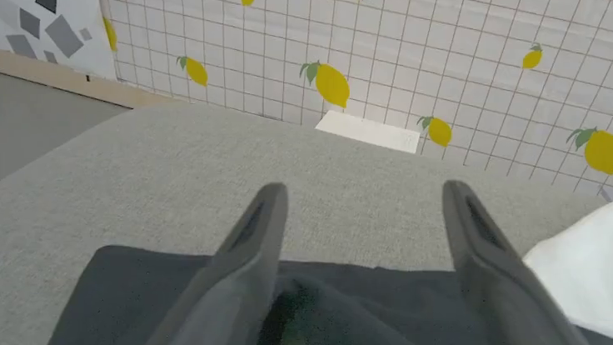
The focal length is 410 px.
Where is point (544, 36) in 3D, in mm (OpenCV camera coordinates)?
(447, -258, 720)

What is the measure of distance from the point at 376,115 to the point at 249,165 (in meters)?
0.62

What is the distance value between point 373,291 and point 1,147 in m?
1.05

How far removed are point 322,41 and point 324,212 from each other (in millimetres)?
653

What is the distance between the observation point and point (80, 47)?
3.583 ft

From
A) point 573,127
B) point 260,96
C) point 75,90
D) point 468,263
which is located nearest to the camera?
point 468,263

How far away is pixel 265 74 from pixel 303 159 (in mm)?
640

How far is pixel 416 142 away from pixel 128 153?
0.64m

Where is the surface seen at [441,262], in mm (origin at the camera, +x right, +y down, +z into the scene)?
(89, 59, 260)

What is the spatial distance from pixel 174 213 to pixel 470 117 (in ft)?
2.38

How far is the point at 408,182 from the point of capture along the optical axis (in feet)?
1.12

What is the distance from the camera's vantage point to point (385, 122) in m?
0.92

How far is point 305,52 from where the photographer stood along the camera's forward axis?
2.946 feet

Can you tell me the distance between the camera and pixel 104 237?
0.27m

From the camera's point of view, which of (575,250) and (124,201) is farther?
(124,201)

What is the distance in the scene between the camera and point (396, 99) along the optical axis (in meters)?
0.88

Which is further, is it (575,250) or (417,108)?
(417,108)

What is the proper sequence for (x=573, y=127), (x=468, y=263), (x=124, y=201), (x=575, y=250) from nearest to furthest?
(x=468, y=263) → (x=575, y=250) → (x=124, y=201) → (x=573, y=127)

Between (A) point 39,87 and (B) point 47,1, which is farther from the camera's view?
(A) point 39,87

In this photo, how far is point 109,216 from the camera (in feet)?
0.96

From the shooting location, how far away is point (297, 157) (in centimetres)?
36.7

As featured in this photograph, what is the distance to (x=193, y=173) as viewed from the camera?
33.6 centimetres

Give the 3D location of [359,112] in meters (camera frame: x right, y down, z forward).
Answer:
(0.123, -0.138, 0.932)
